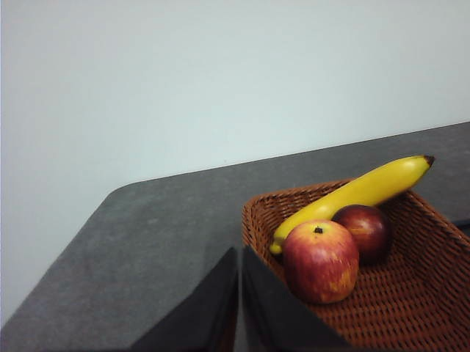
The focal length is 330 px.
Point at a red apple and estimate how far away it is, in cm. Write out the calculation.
Position in the image: (320, 259)
Edges: (320, 220), (320, 303)
Size in pixels = 303 - 220 = 83 px
Actual size: about 7.5 cm
Depth = focal length * actual size / size in pixels = 330 * 7.5 / 83 = 29.8 cm
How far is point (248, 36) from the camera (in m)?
0.648
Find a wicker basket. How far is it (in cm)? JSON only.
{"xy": [408, 302], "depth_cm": 30.4}
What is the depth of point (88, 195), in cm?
74.8
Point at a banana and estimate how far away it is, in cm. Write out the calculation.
Position in the image: (389, 180)
Edges: (273, 238), (433, 158)
Size in pixels = sqrt((433 - 273)^2 + (238 - 158)^2) = 179 px
Actual size: about 19.2 cm
Depth = focal length * actual size / size in pixels = 330 * 19.2 / 179 = 35.4 cm
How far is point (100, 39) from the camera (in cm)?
63.4
